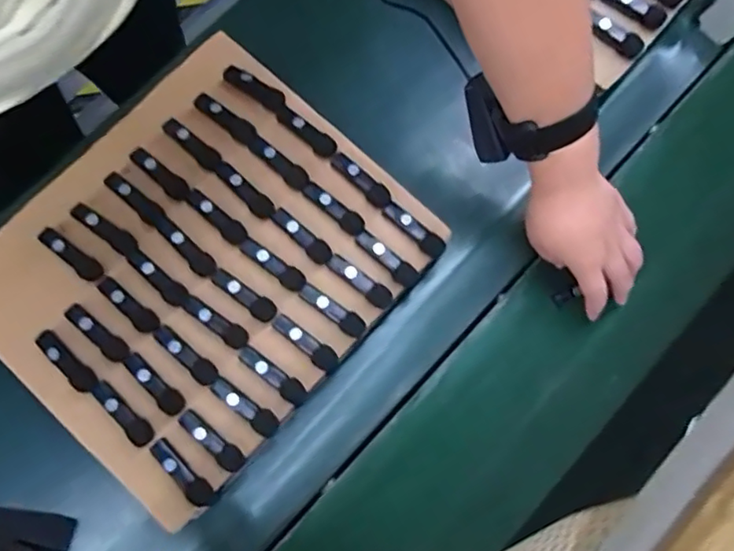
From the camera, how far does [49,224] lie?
1.638 ft

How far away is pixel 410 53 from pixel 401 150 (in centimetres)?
10.1

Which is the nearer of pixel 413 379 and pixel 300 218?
pixel 300 218

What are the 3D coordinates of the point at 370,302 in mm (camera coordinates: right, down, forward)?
(3, 24, 496)

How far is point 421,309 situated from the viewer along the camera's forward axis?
590 mm

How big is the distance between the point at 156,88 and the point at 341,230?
0.219 metres

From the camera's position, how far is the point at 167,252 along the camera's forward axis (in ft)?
1.643

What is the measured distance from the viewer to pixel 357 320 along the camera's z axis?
493mm

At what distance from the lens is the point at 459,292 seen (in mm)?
587

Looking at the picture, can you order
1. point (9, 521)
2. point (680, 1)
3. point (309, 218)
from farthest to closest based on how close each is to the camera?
point (680, 1), point (309, 218), point (9, 521)

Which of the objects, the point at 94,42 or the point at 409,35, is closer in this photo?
the point at 94,42

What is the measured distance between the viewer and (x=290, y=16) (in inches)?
24.41

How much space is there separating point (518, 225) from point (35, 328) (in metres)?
0.458

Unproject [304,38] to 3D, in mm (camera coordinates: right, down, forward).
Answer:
(-69, -260, 625)

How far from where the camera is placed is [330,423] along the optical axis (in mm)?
555

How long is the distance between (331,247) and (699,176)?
0.486 meters

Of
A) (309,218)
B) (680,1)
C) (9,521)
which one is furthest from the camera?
(680,1)

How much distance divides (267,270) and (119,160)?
171 mm

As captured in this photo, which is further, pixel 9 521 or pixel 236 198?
pixel 236 198

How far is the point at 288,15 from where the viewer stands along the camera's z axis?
2.033 feet

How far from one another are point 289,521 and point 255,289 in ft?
0.714

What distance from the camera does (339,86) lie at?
0.629 metres

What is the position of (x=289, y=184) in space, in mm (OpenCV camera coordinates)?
(-71, -83, 516)
